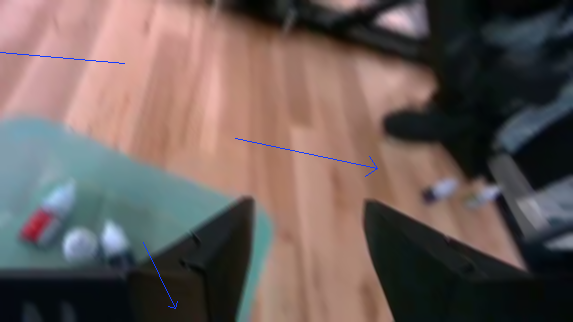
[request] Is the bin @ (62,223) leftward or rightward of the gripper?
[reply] Left.
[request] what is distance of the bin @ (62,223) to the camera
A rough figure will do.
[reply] Roughly 0.22 metres.
